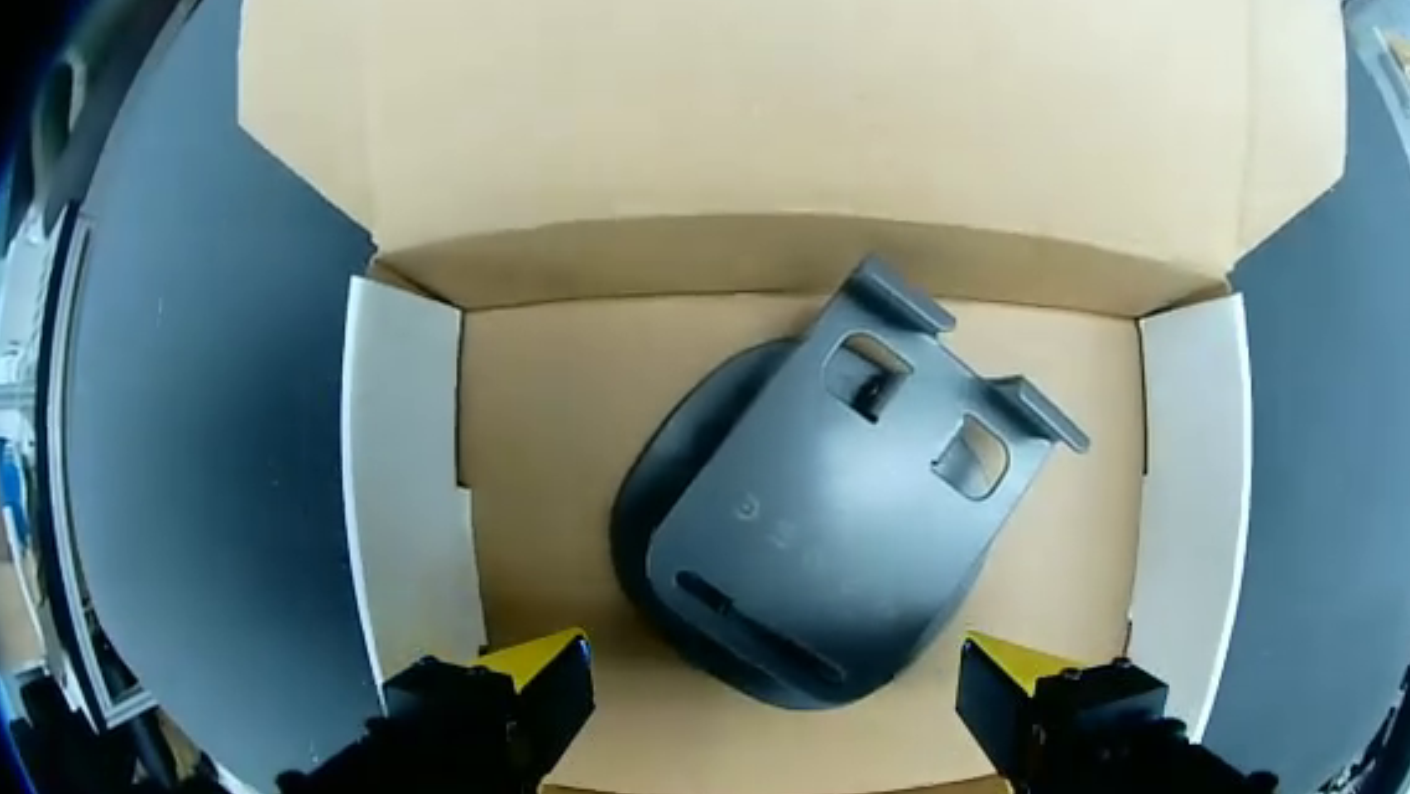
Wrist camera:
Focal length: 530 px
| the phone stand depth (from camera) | 10 cm |
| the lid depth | 6 cm |
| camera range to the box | 10 cm |
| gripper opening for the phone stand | 7 cm |
